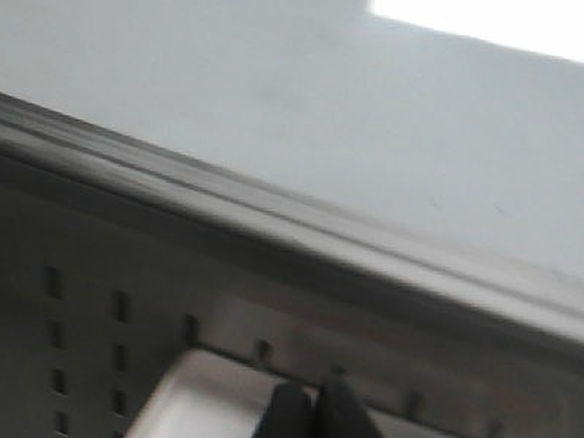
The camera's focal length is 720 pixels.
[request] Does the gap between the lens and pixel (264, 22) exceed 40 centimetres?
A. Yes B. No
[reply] B
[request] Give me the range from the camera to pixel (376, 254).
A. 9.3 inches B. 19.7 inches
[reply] A
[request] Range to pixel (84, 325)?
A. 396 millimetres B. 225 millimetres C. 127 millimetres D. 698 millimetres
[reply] A
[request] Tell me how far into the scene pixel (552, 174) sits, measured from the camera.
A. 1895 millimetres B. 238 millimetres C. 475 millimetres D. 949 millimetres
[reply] B
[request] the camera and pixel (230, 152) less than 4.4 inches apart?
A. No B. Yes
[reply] A
